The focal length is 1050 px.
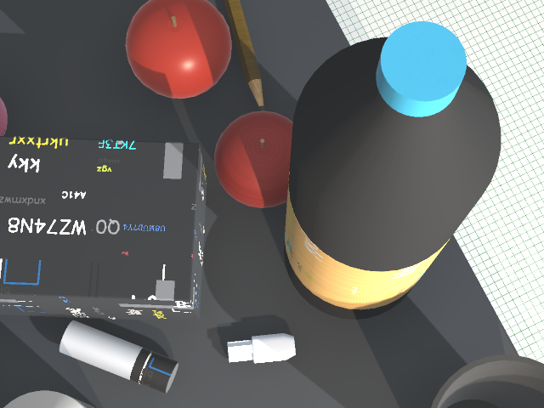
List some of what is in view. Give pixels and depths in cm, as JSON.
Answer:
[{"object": "plug", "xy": [263, 348], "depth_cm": 63.7}]

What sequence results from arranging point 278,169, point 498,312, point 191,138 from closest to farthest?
point 278,169 < point 191,138 < point 498,312

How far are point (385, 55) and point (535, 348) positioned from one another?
122.1 centimetres

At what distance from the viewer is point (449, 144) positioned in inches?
15.63

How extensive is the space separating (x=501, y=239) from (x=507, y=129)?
172 millimetres

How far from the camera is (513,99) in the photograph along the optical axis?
1.605 meters

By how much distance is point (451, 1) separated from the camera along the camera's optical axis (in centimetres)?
164.6

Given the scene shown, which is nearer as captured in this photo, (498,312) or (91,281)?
(91,281)

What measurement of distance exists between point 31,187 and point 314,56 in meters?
0.216

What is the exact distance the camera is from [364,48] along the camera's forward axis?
427 mm

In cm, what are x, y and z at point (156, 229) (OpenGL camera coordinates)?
(-6.4, -1.4, -58.5)

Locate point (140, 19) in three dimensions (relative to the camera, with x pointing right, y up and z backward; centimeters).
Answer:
(-8.1, 11.4, -64.5)

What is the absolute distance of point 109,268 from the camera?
57.9cm

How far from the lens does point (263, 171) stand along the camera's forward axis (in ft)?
2.043

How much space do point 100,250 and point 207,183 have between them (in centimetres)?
11.5

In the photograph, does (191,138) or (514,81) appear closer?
(191,138)

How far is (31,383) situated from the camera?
0.642 metres

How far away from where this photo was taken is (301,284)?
625mm
